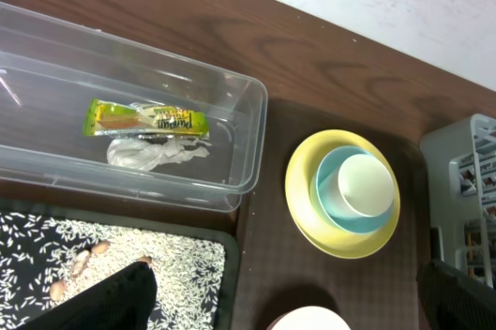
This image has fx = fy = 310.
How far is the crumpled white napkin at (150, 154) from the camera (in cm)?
34.3
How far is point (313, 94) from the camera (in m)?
0.497
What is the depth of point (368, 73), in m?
0.556
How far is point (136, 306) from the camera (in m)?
0.084
